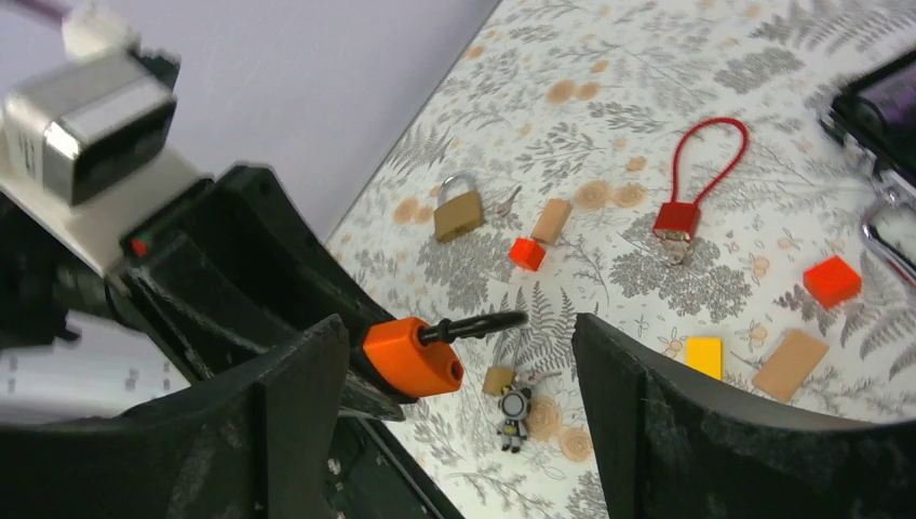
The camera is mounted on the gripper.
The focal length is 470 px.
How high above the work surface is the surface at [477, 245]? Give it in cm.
0.0 cm
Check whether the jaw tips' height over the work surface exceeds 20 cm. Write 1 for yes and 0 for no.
1
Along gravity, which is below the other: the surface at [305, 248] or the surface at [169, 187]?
The surface at [305, 248]
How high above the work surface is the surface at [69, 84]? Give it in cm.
39.2 cm
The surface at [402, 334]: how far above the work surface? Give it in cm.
26.5 cm
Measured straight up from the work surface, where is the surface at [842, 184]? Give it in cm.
0.0 cm
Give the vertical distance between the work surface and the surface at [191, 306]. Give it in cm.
32.8 cm
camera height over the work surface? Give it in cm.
40.3 cm
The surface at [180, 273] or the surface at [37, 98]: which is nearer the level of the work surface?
The surface at [180, 273]
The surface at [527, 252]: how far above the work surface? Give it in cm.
2.5 cm
